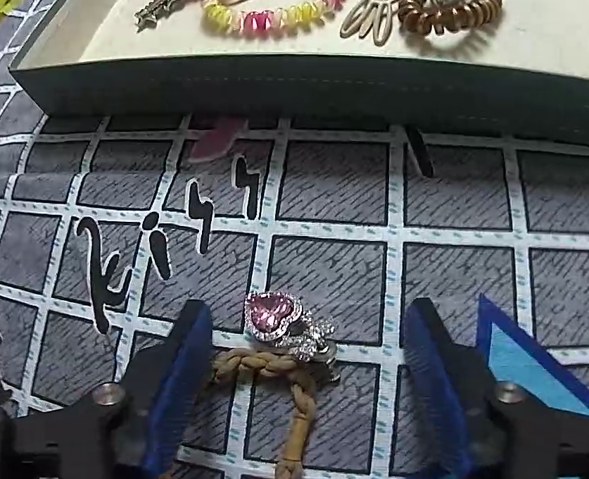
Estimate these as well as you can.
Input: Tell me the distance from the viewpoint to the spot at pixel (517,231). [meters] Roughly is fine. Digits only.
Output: 0.13
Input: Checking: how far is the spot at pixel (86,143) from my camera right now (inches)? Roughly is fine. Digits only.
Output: 7
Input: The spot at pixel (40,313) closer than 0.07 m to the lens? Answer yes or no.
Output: no
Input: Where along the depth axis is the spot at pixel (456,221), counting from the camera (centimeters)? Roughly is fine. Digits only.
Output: 14
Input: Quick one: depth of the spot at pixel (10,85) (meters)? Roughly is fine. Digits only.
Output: 0.21
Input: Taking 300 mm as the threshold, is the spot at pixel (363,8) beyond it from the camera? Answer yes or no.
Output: no
